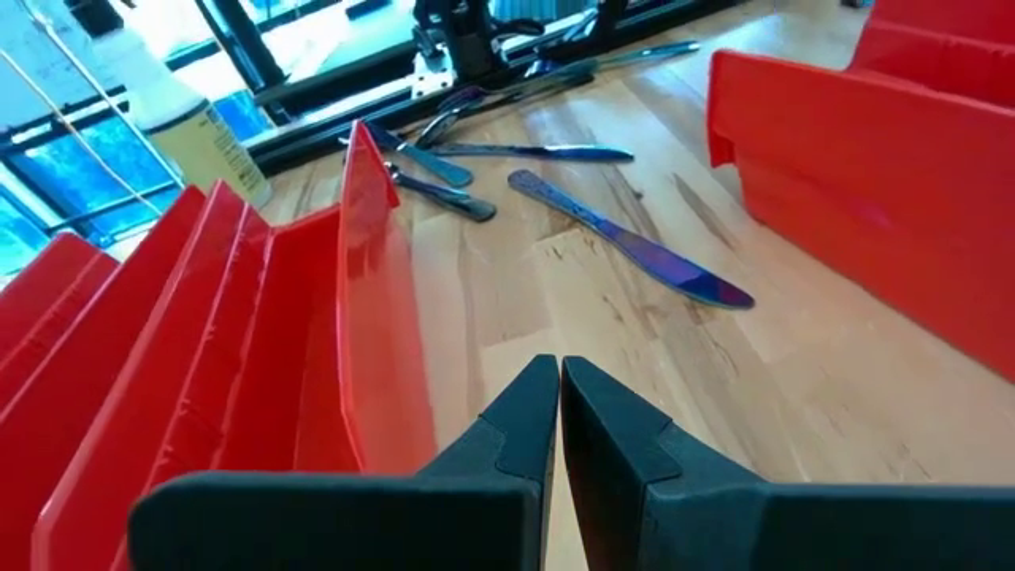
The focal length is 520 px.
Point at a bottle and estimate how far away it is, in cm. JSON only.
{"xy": [175, 116], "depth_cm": 48.1}
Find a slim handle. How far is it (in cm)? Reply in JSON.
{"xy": [455, 175], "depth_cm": 46.0}
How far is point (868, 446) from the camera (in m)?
0.199
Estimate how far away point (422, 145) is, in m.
0.526
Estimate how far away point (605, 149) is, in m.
0.418
